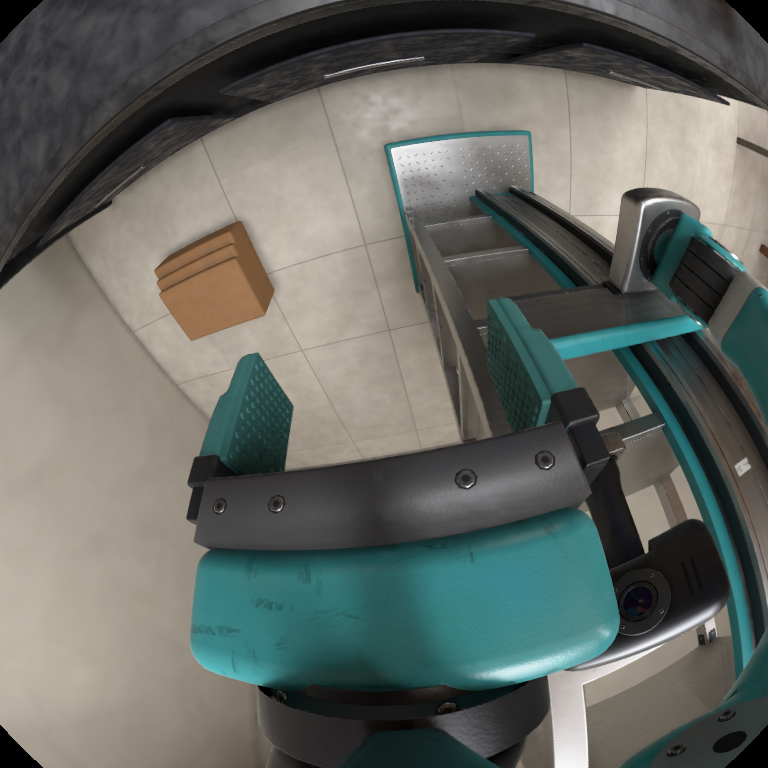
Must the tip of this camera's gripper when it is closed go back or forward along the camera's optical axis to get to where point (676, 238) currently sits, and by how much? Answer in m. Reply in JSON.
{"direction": "forward", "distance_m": 0.147}

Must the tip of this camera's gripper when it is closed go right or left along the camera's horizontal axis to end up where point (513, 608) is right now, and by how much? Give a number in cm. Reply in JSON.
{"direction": "right", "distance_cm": 2.5}

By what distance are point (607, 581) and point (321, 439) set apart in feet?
7.962

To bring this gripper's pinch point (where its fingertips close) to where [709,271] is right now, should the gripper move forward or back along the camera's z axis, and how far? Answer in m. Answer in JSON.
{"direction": "forward", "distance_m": 0.079}

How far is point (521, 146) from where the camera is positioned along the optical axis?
0.824 meters

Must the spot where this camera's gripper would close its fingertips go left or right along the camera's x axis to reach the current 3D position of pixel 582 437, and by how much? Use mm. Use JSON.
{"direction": "right", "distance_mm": 53}

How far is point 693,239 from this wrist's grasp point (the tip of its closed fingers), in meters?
0.457

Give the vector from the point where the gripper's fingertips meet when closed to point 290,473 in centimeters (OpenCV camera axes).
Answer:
(-2.0, 3.3, -6.0)

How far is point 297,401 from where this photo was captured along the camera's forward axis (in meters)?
2.013

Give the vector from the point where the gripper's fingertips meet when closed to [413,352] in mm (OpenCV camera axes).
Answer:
(172, -170, 1630)

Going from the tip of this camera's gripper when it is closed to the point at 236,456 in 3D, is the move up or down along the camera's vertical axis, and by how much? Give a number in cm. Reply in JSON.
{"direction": "down", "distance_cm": 3.5}

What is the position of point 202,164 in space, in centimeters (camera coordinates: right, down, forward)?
(-74.1, -89.7, 88.5)

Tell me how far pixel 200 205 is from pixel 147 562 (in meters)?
1.844

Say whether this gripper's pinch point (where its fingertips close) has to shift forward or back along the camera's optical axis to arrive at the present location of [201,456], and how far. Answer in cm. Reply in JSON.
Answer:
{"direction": "back", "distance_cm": 4.3}

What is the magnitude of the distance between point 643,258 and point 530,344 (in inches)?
17.94

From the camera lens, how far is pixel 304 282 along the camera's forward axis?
137.8cm

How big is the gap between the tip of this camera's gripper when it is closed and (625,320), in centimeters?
42.4

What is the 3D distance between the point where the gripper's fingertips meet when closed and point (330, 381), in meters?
1.792

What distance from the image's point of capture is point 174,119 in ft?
1.236

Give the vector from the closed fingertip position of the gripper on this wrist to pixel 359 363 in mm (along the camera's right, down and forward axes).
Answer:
(-140, -109, 1666)
